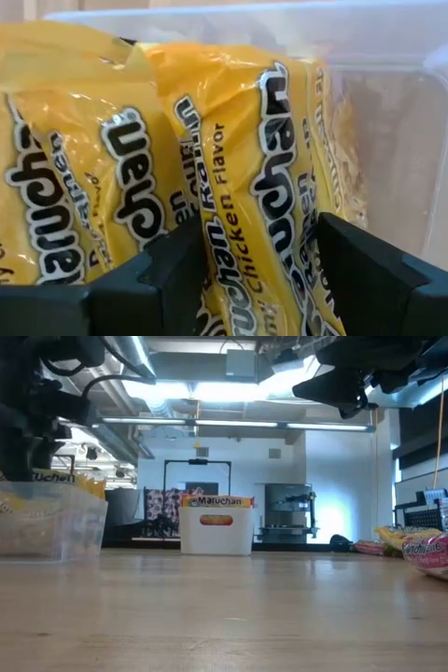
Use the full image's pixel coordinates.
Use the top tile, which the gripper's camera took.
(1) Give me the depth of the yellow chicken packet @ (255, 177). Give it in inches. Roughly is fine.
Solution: The yellow chicken packet @ (255, 177) sits about 3 in away.
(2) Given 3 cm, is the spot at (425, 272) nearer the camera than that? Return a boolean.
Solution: False
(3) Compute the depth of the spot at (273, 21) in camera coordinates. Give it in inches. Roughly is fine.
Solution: Estimated at 7 in.
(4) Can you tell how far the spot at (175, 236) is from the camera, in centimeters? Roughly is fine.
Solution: 8 cm, roughly.
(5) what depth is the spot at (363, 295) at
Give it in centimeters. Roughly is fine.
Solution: 7 cm from the camera.
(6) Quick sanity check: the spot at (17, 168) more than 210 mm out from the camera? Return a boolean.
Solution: False
